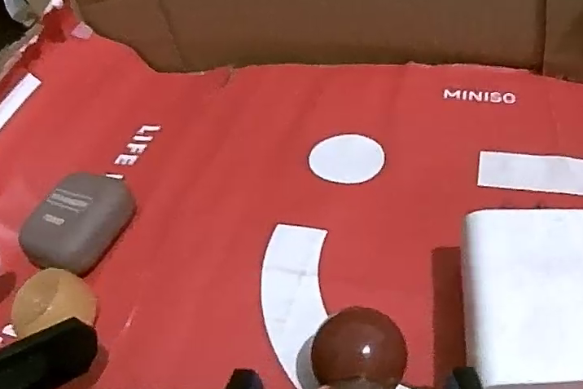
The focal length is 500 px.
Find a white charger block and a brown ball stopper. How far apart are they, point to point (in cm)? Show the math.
White charger block: pixel (551, 349), depth ≈ 11.6 cm
Brown ball stopper: pixel (357, 342), depth ≈ 12.7 cm
Gap in the image plane ≈ 4.9 cm
Depth gap = 12.7 - 11.6 = 1.1 cm
Straight-line distance = sqrt(gap in the image plane^2 + depth gap^2) = sqrt(4.9^2 + 1.1^2) = 5.0 cm
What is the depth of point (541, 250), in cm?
13.6
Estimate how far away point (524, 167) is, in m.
0.197
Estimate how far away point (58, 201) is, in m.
0.195
